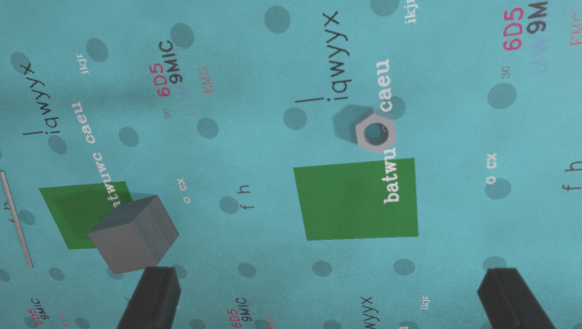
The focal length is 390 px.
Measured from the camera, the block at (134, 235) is 22.3 cm away.
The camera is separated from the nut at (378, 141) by 19.9 cm.
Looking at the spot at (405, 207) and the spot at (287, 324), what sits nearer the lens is the spot at (405, 207).
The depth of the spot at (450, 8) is 17.1 cm.
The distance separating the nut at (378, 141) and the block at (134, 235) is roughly 14.7 cm.
